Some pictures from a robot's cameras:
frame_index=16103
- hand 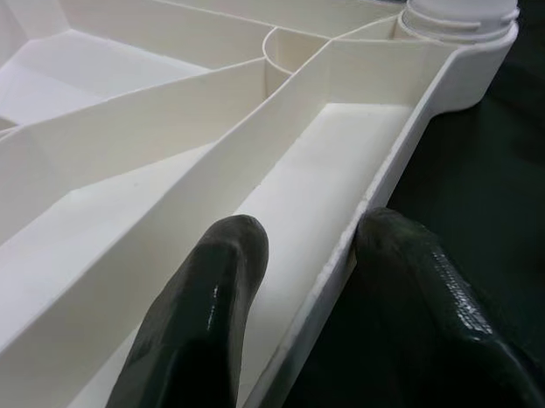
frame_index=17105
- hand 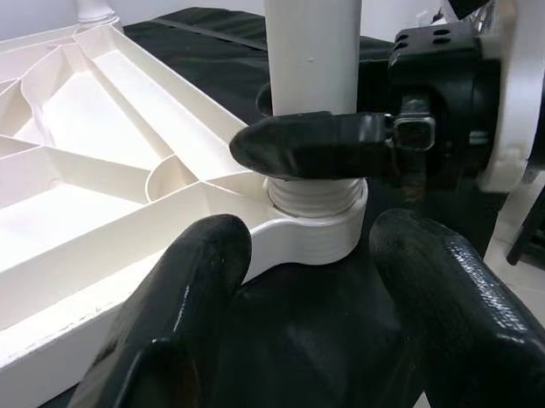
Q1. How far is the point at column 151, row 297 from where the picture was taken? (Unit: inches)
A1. 2.4 inches.

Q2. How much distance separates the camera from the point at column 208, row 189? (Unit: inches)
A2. 4.9 inches.

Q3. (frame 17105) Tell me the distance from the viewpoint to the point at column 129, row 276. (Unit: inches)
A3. 4.7 inches.

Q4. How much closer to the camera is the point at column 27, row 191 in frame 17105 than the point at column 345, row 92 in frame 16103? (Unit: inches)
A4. 1.7 inches.

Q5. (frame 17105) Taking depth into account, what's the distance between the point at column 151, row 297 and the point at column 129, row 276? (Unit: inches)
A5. 2.6 inches.

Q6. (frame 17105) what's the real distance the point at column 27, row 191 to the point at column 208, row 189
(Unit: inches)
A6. 3.5 inches.

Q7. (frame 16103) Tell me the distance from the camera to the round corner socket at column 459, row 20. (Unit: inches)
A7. 6.7 inches.

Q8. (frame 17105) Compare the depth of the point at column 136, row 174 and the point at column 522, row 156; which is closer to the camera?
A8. The point at column 522, row 156.

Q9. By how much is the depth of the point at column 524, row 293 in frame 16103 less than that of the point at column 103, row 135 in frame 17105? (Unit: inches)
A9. 2.6 inches.

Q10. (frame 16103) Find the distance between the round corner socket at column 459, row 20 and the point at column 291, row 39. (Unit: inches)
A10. 3.4 inches.

